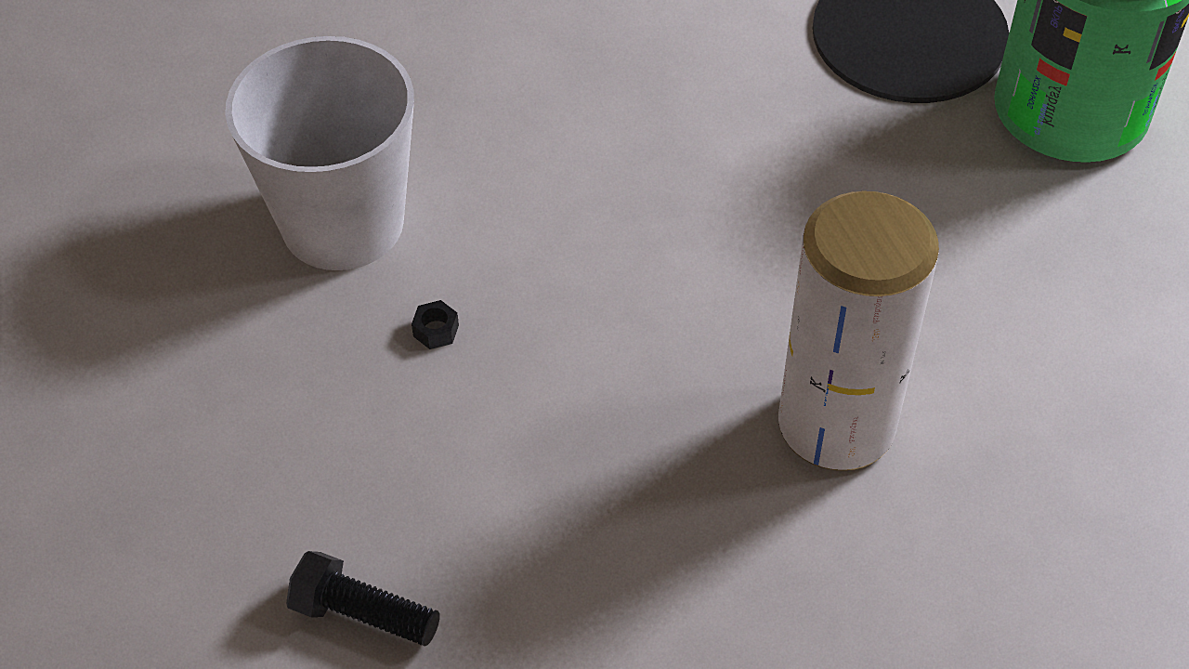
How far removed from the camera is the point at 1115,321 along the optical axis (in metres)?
0.821

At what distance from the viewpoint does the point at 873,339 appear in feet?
2.261

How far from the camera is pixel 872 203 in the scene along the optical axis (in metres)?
0.689

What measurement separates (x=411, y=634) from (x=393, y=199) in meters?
0.216

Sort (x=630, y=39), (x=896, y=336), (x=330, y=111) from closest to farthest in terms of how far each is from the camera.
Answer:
(x=896, y=336) < (x=330, y=111) < (x=630, y=39)

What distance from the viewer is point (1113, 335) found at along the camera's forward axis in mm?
815

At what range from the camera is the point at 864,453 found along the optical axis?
75.8cm

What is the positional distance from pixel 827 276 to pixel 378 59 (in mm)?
261

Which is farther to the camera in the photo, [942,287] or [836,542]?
[942,287]

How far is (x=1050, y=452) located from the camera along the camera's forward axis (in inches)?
30.59

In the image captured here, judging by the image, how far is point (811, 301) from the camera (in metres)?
0.690

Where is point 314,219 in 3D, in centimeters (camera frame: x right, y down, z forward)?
(-12.9, -5.3, 80.2)

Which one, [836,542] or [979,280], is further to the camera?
[979,280]

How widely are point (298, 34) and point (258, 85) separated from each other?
0.446 feet

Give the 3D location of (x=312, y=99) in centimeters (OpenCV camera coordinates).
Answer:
(-13.6, -11.3, 83.8)

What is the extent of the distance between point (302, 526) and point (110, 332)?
5.79 inches

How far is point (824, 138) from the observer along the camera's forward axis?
35.12 inches

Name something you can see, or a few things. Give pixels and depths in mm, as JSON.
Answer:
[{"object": "nut", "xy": [434, 315], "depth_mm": 820}, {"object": "bolt", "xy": [356, 599], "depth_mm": 714}]
